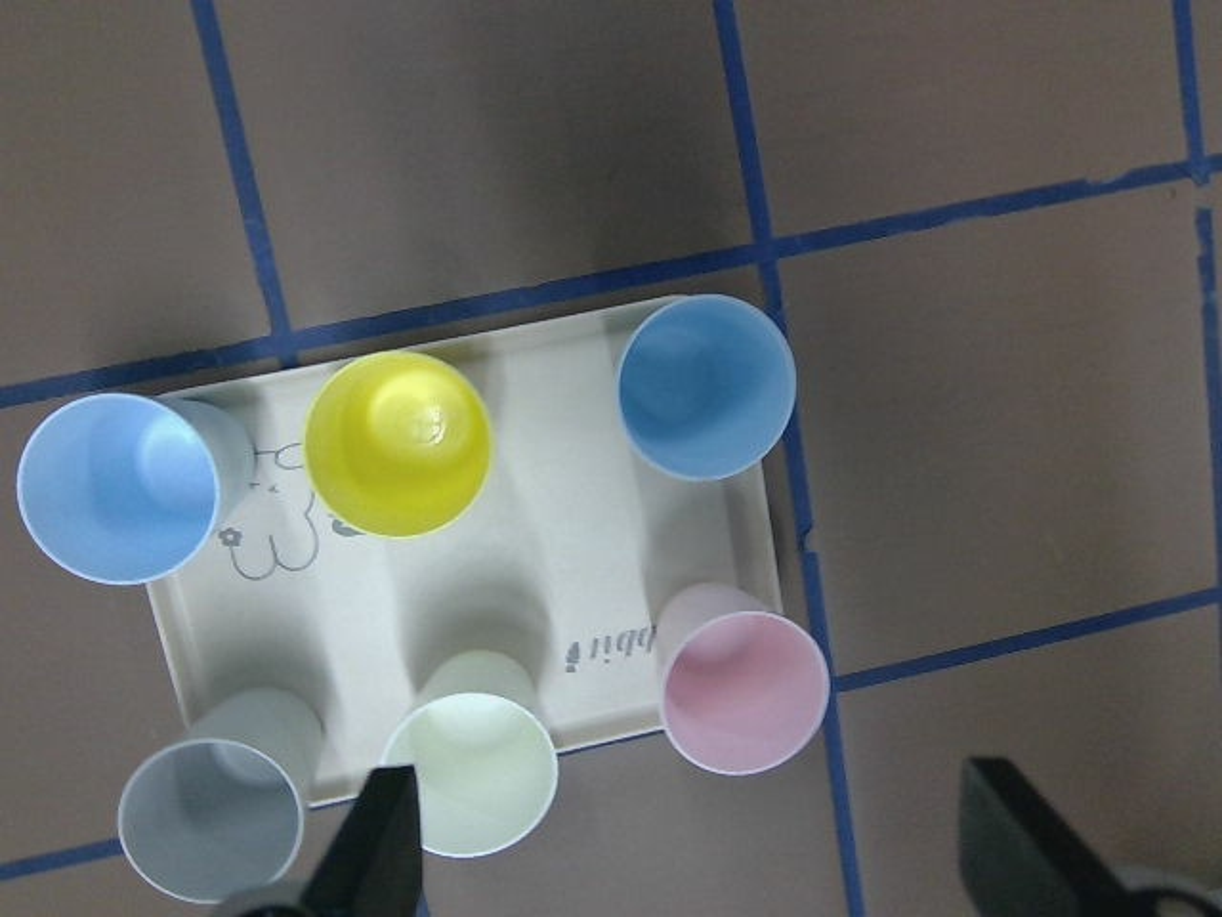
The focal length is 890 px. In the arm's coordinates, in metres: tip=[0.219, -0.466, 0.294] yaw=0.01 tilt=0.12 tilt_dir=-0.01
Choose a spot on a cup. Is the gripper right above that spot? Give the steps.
Cup: at (128, 478)
Spot straight below the gripper: (575, 509)
Error right in the picture ≈ -0.201 m
Error up in the picture ≈ 0.027 m
Picture right, in the arm's axes = (cos(yaw), sin(yaw)) = (cos(0.01), sin(0.01)) = (1.000, 0.010)
Picture up, in the arm's axes = (-sin(yaw), cos(yaw)) = (-0.010, 1.000)
Move = error right · picture right + error up · picture up = -0.201 · (1.000, 0.010) + 0.027 · (-0.010, 1.000) = (-0.201, 0.025) m
New position = tip + move = (0.219, -0.466) + (-0.201, 0.025) = (0.018, -0.441) m
Length of the move = √((-0.201)² + 0.025²) = 0.203 m
Lined up (within 0.02 m)? 0.203 ≥ 0.02, so no
